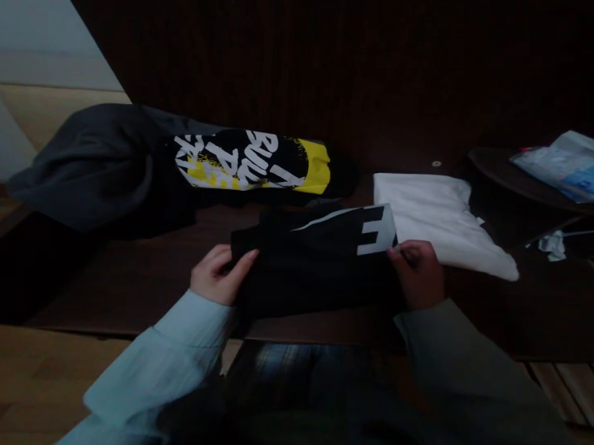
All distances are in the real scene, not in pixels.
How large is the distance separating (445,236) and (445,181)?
207 mm

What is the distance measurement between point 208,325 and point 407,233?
34.0 centimetres

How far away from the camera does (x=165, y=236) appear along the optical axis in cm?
46.4

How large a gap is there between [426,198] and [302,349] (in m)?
0.45

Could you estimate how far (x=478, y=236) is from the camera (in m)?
0.45

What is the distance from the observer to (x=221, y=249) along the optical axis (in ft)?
1.01

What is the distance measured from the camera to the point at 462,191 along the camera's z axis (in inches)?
21.47

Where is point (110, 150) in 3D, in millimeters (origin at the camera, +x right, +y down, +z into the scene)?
(-286, -148, 394)

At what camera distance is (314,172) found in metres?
0.46

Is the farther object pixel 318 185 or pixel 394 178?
pixel 394 178

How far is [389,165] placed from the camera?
0.58 metres

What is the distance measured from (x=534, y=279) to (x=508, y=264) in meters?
0.20

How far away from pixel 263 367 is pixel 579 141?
28.46 inches

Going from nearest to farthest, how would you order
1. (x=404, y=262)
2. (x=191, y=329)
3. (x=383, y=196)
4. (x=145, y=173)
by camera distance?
(x=191, y=329), (x=404, y=262), (x=145, y=173), (x=383, y=196)

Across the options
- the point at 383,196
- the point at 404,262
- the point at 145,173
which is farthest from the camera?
the point at 383,196

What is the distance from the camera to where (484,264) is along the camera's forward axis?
409 mm

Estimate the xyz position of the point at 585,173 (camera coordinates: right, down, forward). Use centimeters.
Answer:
(44.7, -10.0, 35.7)

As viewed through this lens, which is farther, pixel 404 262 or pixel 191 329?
pixel 404 262

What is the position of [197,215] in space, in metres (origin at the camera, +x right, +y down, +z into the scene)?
(-0.182, -0.020, 0.478)

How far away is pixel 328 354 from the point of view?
19.90 inches

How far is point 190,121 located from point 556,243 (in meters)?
0.84

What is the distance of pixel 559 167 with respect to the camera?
1.221ft
